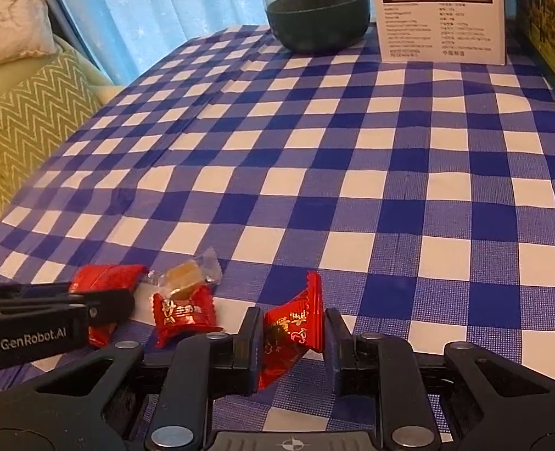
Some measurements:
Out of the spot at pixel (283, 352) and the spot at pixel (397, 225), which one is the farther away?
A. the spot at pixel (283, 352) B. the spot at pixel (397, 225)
B
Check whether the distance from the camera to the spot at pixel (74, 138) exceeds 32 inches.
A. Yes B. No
B
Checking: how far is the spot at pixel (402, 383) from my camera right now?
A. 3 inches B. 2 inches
A
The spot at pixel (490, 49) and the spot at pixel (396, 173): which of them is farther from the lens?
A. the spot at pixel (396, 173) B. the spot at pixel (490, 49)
B
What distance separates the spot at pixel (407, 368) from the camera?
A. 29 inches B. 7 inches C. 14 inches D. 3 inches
D
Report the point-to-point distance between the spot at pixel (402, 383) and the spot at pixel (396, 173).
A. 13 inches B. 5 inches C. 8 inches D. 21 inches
C
